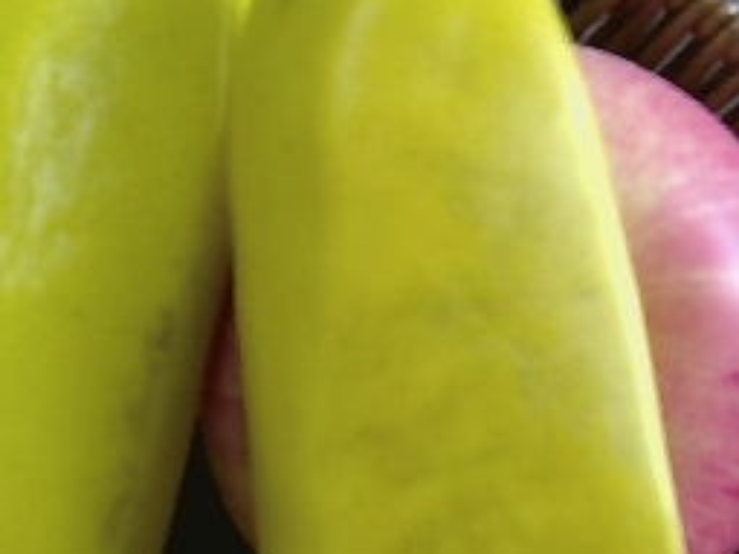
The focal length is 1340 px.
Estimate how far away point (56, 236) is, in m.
0.133
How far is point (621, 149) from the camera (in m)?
0.153
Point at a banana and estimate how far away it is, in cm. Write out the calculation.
Pixel: (470, 526)
Endpoints: (261, 506), (664, 458)
Apparent size = sqrt((664 - 261)**2 + (506 - 458)**2) = 406 px
Physical size ~ 3.5 cm
Distance = focal length * physical size / apparent size = 1340 * 3.5 / 406 = 11.6 cm
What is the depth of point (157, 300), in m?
0.137
